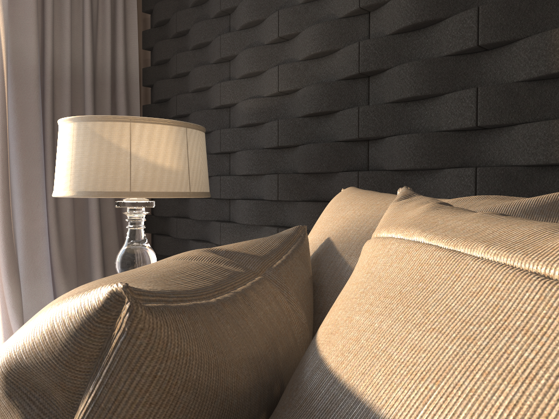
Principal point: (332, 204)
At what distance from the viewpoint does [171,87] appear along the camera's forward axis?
7.91 feet

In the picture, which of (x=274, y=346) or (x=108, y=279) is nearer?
(x=108, y=279)

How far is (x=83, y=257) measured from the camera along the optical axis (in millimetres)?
2470

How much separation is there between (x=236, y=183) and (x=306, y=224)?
49 cm

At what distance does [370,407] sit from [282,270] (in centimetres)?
34

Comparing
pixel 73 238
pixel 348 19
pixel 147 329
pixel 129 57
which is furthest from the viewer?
pixel 129 57

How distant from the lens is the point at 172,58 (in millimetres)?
2365

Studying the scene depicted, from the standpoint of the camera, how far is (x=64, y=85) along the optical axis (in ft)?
7.82

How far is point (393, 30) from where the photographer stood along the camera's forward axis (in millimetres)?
1392

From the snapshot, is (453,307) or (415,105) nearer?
(453,307)

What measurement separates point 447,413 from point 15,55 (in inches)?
104

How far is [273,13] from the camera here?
70.1 inches

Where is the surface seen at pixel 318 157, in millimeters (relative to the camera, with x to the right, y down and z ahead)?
(-46, -157, 1608)

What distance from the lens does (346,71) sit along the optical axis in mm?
1524

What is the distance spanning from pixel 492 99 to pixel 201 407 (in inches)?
42.8

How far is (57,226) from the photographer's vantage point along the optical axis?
7.55ft

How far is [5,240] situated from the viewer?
210 cm

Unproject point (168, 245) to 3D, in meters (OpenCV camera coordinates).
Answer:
(-0.83, 0.21, 2.44)

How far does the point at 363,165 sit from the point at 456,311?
128cm

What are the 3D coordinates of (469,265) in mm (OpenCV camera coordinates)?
(82, 37, 286)

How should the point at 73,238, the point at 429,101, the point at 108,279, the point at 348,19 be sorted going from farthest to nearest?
the point at 73,238 > the point at 348,19 > the point at 429,101 > the point at 108,279

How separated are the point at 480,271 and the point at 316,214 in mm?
1347

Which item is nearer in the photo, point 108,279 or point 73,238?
point 108,279
